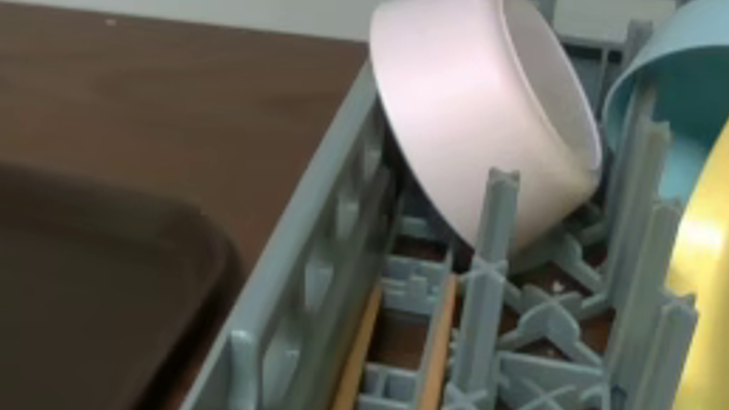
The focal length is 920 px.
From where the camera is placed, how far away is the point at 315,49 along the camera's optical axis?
23.67 inches

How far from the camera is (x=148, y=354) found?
348 millimetres

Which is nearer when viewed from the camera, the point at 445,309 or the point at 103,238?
the point at 445,309

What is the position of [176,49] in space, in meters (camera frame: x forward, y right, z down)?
(0.588, -0.120, -0.100)

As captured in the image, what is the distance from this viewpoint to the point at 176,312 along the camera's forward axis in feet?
1.217

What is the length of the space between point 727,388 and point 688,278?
0.043 m

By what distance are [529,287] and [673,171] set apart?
85 mm

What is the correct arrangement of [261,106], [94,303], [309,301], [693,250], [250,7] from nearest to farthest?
1. [309,301]
2. [693,250]
3. [94,303]
4. [261,106]
5. [250,7]

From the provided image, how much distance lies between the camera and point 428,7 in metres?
0.372

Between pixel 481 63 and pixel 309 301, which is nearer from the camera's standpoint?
pixel 309 301

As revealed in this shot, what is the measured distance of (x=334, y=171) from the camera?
0.293 metres

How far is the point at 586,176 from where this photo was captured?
36.0 centimetres

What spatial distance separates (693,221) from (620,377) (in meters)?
0.062

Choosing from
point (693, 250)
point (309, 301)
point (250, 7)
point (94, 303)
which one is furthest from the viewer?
point (250, 7)

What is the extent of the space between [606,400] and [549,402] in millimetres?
26

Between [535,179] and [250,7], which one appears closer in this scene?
[535,179]

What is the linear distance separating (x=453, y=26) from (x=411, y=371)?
134 mm

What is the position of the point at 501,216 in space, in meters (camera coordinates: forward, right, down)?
(0.288, 0.043, 0.003)

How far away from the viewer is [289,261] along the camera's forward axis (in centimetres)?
24.8

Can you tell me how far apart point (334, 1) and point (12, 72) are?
205 millimetres

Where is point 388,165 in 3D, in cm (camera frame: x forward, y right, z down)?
(38.3, 1.0, -1.7)

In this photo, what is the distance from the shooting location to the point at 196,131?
0.501m

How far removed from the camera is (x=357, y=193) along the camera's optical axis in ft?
1.086
